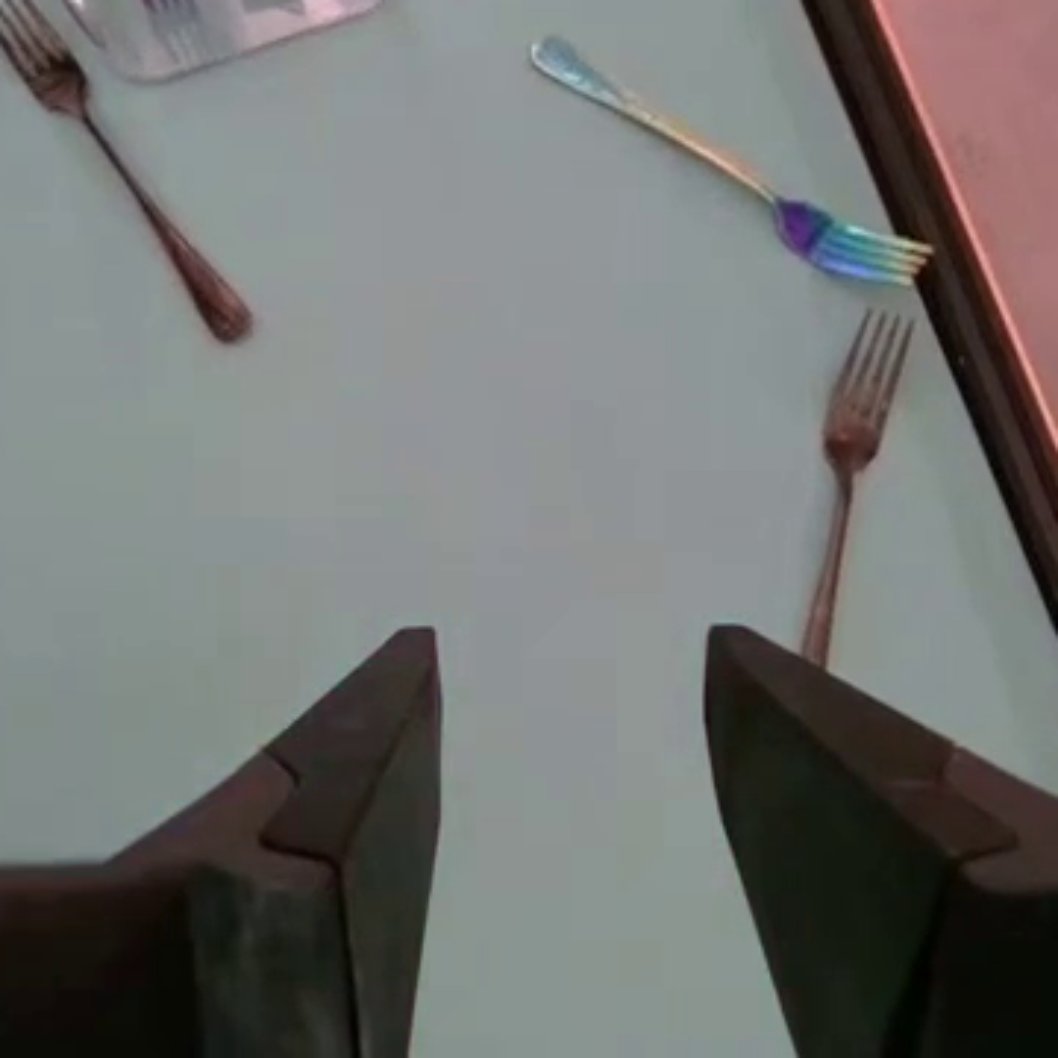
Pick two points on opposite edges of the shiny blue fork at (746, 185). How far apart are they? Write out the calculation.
True size ≈ 20.0 cm
Edges: (532, 64), (911, 278)
Size in the image = √((911 - 532)² + (278 - 64)²) = 435 px
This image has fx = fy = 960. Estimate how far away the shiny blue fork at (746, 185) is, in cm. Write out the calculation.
Distance from the camera = focal length × true size / size in the image = 960 × 20.0 / 435 = 44.1 cm
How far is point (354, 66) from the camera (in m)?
0.45
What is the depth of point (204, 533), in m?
0.40
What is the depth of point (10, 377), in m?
0.41
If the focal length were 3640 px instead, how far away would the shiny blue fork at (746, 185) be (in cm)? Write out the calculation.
Distance from the camera = focal length × true size / size in the image = 3640 × 20.0 / 435 = 167.4 cm
